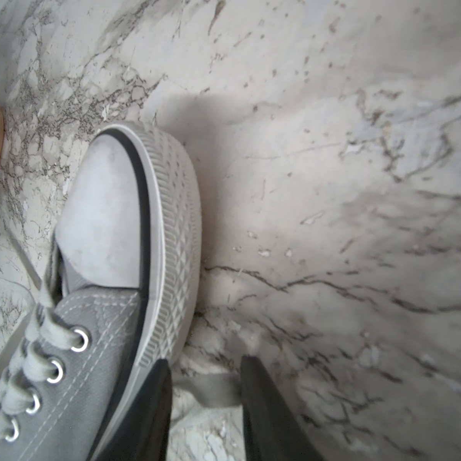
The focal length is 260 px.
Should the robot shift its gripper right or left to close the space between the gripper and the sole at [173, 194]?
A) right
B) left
B
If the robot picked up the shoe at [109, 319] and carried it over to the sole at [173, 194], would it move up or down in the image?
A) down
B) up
B
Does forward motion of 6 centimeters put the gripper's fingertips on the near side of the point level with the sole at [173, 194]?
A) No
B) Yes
A
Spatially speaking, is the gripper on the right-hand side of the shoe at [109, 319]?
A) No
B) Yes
B
